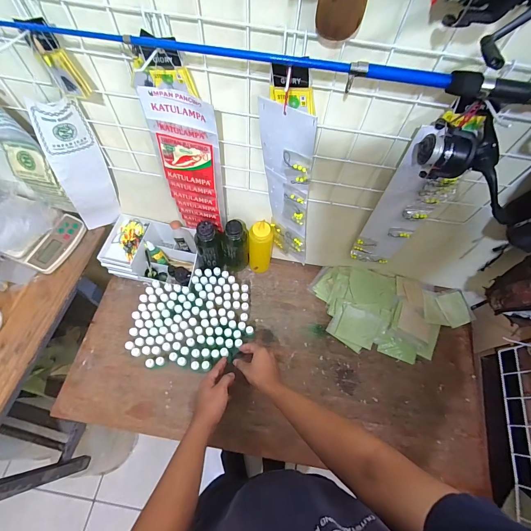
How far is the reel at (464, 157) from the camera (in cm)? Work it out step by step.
Edges: (469, 100), (506, 224)
Real size ≈ 17.3 cm
Size in pixels = √((506 - 469)² + (224 - 100)²) = 129 px
Focal length ≈ 290 px
Distance from the camera = focal length × real size / size in pixels = 290 × 17.3 / 129 = 38.9 cm
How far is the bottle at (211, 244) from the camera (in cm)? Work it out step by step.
Edges: (206, 220), (211, 269)
Real size ≈ 12.6 cm
Size in pixels = √((211 - 206)² + (269 - 220)²) = 49 px
Distance from the camera = focal length × real size / size in pixels = 290 × 12.6 / 49 = 74.6 cm
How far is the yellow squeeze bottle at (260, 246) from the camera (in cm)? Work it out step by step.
Edges: (260, 220), (260, 273)
Real size ≈ 14.0 cm
Size in pixels = 273 - 220 = 53 px
Distance from the camera = focal length × real size / size in pixels = 290 × 14.0 / 53 = 76.6 cm
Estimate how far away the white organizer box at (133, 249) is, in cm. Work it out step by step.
Edges: (102, 245), (198, 266)
Real size ≈ 26.9 cm
Size in pixels = √((198 - 102)² + (266 - 245)²) = 98 px
Distance from the camera = focal length × real size / size in pixels = 290 × 26.9 / 98 = 79.6 cm
